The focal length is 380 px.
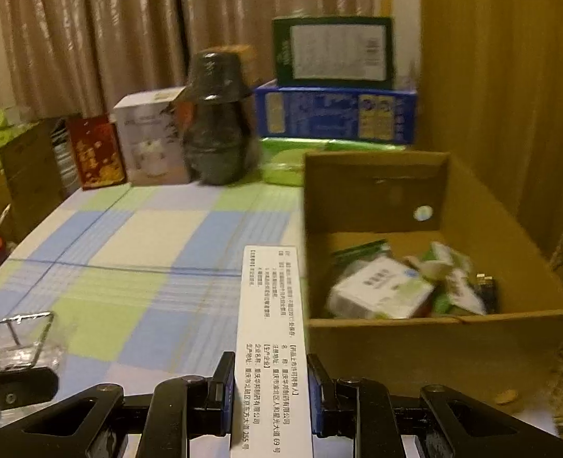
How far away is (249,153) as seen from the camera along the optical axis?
0.77 metres

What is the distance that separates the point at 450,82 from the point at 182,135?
0.58 meters

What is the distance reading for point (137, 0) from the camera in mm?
1425

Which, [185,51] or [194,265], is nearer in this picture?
[194,265]

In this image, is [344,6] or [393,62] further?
[344,6]

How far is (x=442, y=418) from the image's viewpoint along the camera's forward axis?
0.07m

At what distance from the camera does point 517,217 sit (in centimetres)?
90.0

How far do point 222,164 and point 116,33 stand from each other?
4.170ft

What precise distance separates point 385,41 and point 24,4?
1.96m

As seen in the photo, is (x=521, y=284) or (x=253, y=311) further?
(x=521, y=284)

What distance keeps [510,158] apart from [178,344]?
850mm

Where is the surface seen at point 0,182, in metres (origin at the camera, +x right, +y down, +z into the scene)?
(-0.982, -0.193, 1.106)

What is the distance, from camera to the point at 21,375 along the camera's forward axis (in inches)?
5.73

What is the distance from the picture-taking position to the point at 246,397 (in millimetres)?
110

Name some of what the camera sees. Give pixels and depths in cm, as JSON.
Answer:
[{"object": "cardboard box", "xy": [468, 326], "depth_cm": 23.6}, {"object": "long white medicine box", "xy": [271, 326], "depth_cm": 13.5}]

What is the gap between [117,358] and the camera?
1.275ft

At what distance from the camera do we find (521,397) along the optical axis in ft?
0.91

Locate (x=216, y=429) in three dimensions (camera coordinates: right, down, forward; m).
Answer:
(-0.016, 0.051, 0.090)
